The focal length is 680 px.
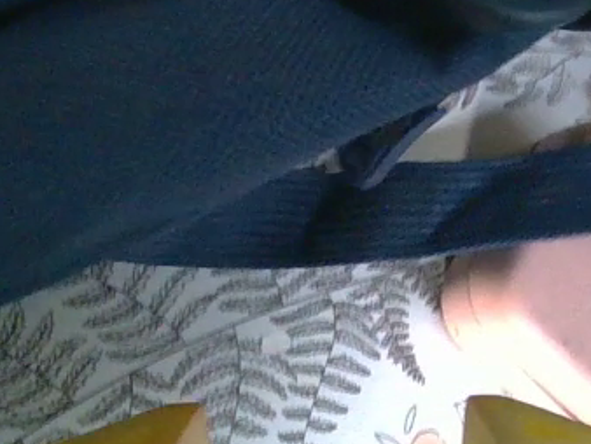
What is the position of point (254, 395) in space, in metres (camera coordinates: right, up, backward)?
(-0.009, -0.038, -0.153)

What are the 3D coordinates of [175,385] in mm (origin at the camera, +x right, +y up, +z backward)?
(-25, -34, -147)

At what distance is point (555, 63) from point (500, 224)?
8.6 centimetres

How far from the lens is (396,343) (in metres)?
0.170

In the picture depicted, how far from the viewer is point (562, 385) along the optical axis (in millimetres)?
164

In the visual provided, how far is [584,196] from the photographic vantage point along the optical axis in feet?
0.512

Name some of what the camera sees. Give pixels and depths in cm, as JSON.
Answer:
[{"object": "loose strap", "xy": [493, 205], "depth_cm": 15.6}]

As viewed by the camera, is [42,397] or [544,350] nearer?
[42,397]

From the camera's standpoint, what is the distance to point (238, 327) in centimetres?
15.4

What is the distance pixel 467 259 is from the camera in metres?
0.167

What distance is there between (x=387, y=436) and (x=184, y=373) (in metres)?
0.052

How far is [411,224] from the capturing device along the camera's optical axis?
15.4 cm

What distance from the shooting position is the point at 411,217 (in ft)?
0.507

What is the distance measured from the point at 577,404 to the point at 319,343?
0.214 feet

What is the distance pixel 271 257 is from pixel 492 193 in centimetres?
5.4

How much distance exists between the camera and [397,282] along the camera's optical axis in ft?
0.569
